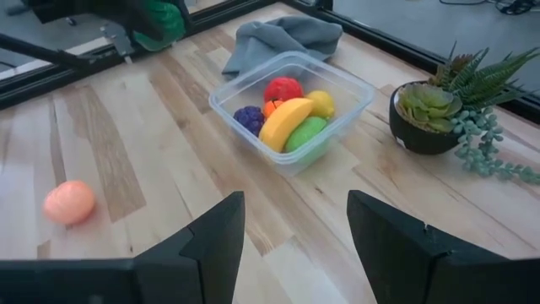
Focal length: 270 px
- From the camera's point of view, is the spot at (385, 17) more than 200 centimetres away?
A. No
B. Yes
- B
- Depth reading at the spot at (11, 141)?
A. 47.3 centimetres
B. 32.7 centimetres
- A
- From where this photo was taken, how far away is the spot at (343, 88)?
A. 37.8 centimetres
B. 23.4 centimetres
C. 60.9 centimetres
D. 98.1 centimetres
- A
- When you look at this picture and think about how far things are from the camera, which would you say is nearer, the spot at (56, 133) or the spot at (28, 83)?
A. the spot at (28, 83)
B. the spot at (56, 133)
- B
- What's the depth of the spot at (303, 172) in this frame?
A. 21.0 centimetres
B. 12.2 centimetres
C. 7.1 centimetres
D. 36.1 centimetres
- D
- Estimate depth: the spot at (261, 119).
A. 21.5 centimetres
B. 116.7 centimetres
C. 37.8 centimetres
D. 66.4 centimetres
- C
